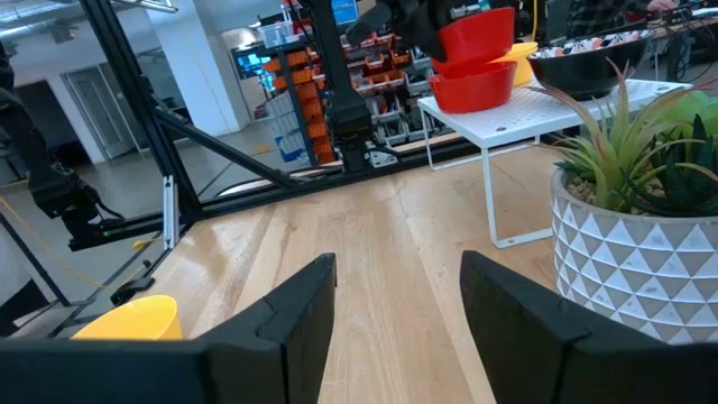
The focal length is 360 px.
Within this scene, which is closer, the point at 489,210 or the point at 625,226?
the point at 625,226

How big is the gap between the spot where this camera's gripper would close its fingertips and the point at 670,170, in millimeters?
190

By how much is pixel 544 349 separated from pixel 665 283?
0.676 ft

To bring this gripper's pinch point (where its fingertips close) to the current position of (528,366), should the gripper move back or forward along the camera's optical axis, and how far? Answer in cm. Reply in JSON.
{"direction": "back", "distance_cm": 3.9}

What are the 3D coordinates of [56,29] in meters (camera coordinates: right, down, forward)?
(-3.244, -1.862, 3.857)

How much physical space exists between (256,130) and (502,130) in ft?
14.132

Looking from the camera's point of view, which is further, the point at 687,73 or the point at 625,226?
the point at 687,73

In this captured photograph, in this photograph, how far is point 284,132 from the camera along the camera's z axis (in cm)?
310.3

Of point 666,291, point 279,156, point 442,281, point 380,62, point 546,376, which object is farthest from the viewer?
point 279,156

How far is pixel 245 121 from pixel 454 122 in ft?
14.927

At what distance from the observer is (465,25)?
43.4 cm

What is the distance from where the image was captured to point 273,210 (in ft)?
2.374

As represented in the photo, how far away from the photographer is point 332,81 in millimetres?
670

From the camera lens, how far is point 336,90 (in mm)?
676

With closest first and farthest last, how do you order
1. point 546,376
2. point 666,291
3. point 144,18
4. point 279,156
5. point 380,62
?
point 546,376 < point 666,291 < point 380,62 < point 279,156 < point 144,18

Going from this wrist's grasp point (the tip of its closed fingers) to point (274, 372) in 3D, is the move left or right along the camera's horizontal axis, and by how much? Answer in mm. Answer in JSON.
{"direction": "left", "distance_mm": 24}

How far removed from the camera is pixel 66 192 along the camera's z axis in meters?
0.717

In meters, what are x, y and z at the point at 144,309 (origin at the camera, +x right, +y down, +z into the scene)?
(-0.248, 0.120, 0.415)

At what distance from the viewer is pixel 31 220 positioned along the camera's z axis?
2.744 metres

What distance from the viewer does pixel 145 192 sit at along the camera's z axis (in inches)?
134.67

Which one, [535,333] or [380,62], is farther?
[380,62]

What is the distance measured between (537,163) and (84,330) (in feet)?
2.207

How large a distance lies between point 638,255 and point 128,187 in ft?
13.801

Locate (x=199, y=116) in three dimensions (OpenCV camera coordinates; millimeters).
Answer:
(-1975, -1077, 4435)

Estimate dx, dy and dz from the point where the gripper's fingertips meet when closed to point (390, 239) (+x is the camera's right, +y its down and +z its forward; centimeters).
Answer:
(3.1, 3.0, 39.4)

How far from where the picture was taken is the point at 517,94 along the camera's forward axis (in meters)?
0.509

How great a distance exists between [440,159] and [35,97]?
4.955 meters
